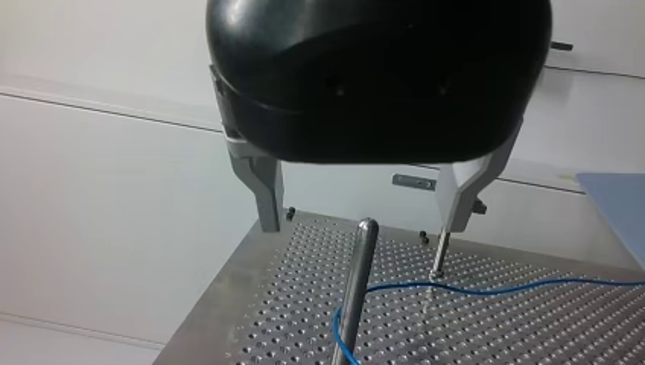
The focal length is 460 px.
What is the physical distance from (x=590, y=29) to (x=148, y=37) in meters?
1.255

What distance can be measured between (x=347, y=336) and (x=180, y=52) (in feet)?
4.211

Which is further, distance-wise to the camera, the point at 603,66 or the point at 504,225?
the point at 603,66

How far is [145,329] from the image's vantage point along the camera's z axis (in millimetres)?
1372

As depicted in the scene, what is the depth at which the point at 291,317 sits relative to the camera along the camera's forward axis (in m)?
0.435

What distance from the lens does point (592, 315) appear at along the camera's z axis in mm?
549

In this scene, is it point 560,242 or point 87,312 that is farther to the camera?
point 87,312

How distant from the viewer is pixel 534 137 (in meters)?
1.383

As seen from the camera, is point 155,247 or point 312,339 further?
point 155,247

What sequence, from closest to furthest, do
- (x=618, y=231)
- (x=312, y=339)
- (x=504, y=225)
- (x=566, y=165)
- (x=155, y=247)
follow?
(x=312, y=339) < (x=618, y=231) < (x=504, y=225) < (x=155, y=247) < (x=566, y=165)

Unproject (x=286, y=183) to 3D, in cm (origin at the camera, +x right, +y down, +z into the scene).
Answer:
(-10.9, -3.6, 122.1)

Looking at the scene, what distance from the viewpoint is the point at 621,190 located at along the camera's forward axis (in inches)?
44.91

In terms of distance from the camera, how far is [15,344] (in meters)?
1.297

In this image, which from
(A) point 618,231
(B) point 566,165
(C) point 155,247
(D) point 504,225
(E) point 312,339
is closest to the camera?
(E) point 312,339

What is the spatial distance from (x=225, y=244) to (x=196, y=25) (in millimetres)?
633

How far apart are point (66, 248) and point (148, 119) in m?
0.460

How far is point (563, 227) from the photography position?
119.6 cm

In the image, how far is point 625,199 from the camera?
1.098 metres

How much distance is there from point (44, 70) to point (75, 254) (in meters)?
0.570

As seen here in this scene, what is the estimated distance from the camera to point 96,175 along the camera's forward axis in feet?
4.081

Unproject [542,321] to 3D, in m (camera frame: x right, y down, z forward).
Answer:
(0.237, 0.138, 0.513)

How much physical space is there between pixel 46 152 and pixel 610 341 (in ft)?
4.314

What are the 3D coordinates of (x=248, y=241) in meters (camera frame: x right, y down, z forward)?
(-0.102, 0.057, 0.594)
